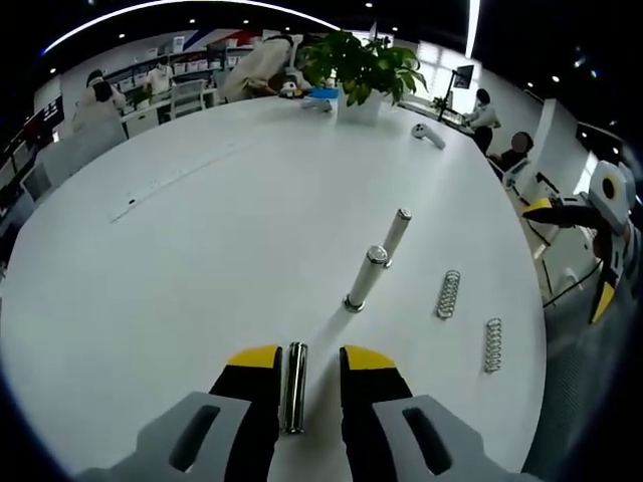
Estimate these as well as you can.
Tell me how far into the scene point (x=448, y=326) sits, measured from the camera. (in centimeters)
About 14.7 centimeters from the camera.
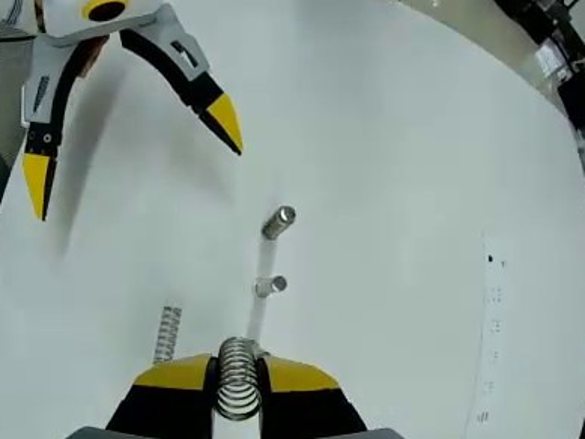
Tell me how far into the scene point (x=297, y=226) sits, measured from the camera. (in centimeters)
About 30.0 centimeters from the camera.
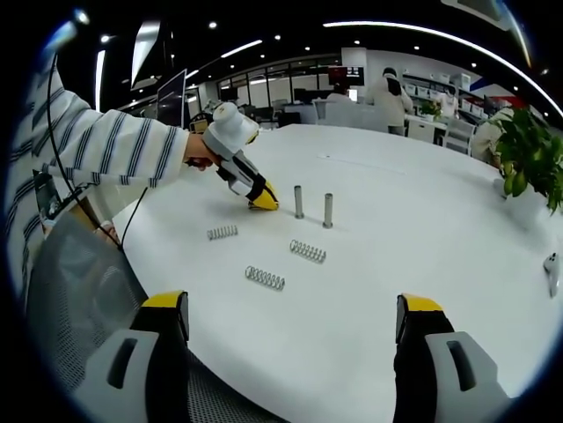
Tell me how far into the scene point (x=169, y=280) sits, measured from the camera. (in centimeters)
About 22.7 centimeters from the camera.
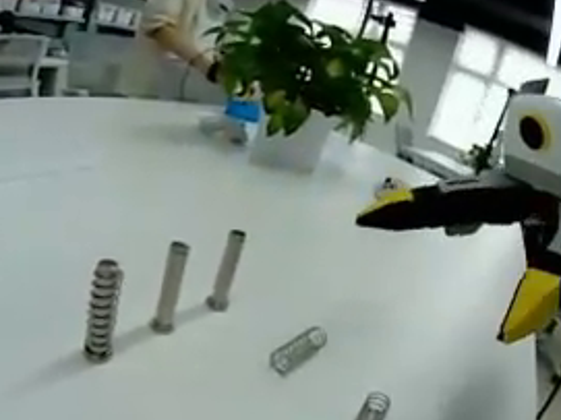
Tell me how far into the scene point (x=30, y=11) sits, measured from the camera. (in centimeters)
About 463.7 centimeters from the camera.
